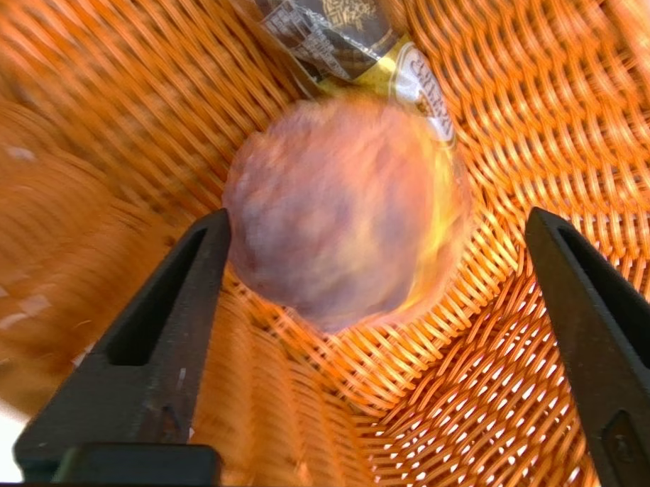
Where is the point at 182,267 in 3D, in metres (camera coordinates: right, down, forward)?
(-0.030, 0.005, 0.098)

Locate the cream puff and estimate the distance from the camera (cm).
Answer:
(343, 214), 12.0 cm

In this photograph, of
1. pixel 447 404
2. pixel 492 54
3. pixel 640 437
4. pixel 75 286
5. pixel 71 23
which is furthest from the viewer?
pixel 447 404

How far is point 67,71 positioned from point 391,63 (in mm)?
104

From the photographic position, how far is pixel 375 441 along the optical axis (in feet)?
0.680

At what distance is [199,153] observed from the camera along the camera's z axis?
17.0 centimetres

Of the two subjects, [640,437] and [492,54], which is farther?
[492,54]

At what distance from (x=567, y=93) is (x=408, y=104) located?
2.50 inches

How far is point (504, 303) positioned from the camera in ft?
0.755

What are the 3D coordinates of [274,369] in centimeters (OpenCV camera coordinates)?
(-1.9, 4.6, 17.0)

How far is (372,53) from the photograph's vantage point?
0.471 feet

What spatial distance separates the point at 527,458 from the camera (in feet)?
0.603

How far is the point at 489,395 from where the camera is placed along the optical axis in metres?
0.207

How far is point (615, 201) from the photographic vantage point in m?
0.188

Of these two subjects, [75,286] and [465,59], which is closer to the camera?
[75,286]

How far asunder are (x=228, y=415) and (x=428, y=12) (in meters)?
0.159

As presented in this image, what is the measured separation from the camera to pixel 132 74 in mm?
157

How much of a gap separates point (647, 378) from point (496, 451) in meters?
0.140
